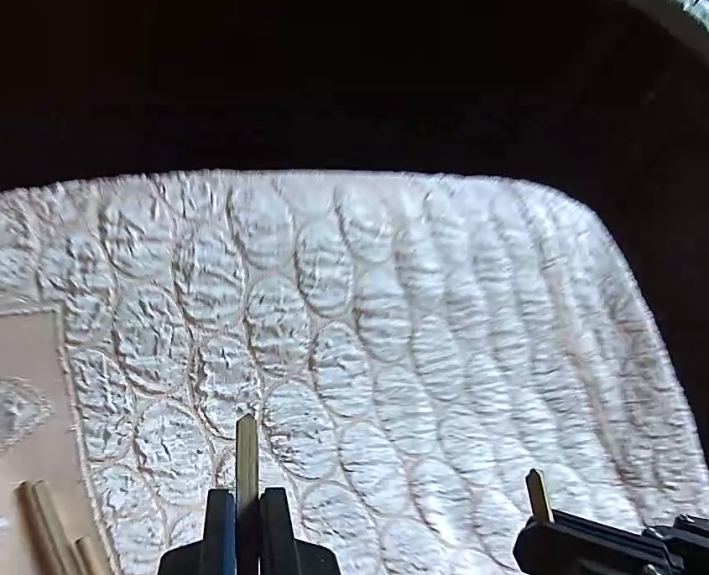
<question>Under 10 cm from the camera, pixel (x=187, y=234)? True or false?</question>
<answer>False</answer>
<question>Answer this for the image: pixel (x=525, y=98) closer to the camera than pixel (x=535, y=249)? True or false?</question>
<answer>False</answer>
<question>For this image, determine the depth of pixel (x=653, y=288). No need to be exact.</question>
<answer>62 cm</answer>
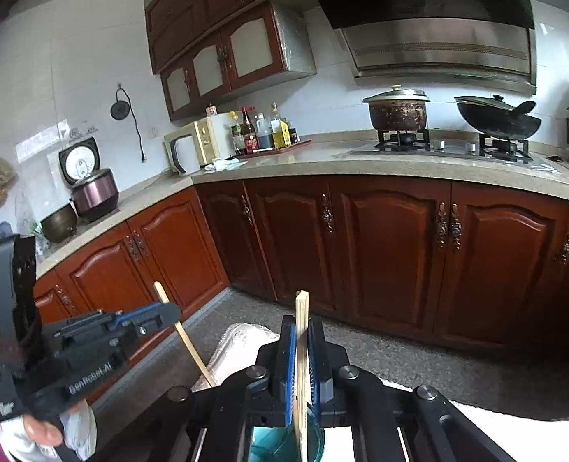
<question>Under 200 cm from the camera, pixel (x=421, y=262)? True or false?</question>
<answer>True</answer>
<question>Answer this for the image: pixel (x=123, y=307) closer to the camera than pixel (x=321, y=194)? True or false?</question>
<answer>False</answer>
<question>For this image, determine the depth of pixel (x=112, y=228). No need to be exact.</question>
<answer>95 cm</answer>
